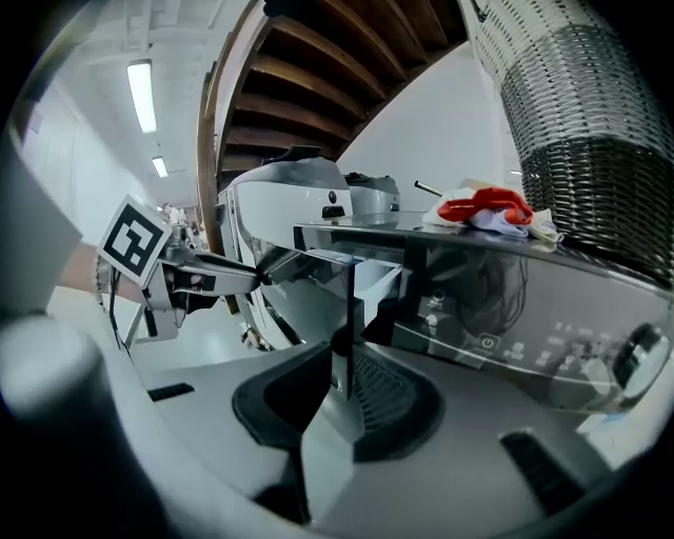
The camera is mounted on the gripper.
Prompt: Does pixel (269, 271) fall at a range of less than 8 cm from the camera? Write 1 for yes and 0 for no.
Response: 0

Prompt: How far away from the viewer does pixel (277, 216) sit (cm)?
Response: Roughly 50.3 cm

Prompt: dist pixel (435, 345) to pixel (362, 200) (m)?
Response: Roughly 1.103 m

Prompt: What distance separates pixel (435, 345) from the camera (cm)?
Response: Roughly 12.8 cm

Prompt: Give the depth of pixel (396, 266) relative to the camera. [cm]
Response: Roughly 15.9 cm

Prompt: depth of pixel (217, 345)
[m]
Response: Roughly 0.985 m

